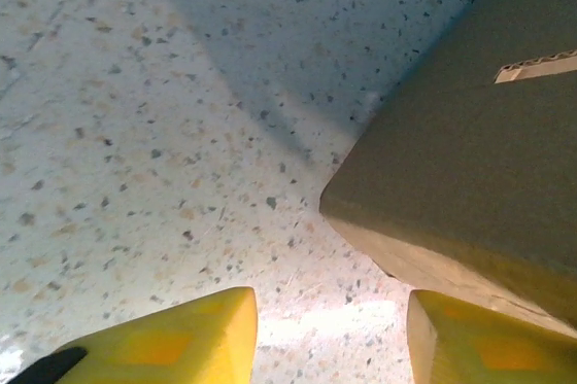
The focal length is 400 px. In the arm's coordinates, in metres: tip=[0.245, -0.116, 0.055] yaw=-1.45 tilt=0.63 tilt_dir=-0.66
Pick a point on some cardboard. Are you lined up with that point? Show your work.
Cardboard: at (504, 198)
Going straight down, the gripper lands at: (271, 261)
Offset right in the image ≈ 0.022 m
Offset up in the image ≈ 0.029 m
Image right, in the arm's axes = (cos(yaw), sin(yaw)) = (cos(-1.45), sin(-1.45)) = (0.121, -0.993)
Image up, in the arm's axes = (-sin(yaw), cos(yaw)) = (0.993, 0.121)
Move = offset right × image right + offset up × image up = 0.022 × (0.121, -0.993) + 0.029 × (0.993, 0.121) = (0.031, -0.018) m
Goal = tip + move = (0.245, -0.116) + (0.031, -0.018) = (0.276, -0.134) m
Length of the move = √(0.031² + (-0.018)²) = 0.036 m
Lined up (within 0.02 m)? 0.036 ≥ 0.02, so no
